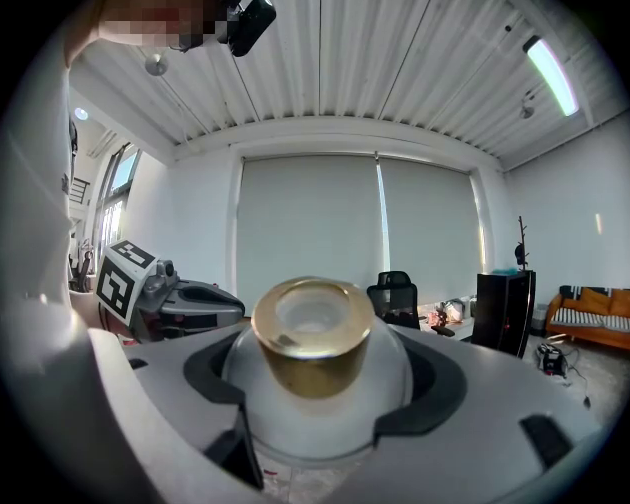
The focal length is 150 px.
The camera depth at the spot at (431,223) is 169cm.
distance from the spot at (293,219) to the spot at (379,210) is roughly 105cm
The spot at (196,138) lies at roughly 150cm from the camera.
The camera depth at the spot at (429,224) is 169cm.
In this image, the depth of the spot at (377,304) is roughly 138cm.
The spot at (400,314) lies at roughly 130cm from the camera.
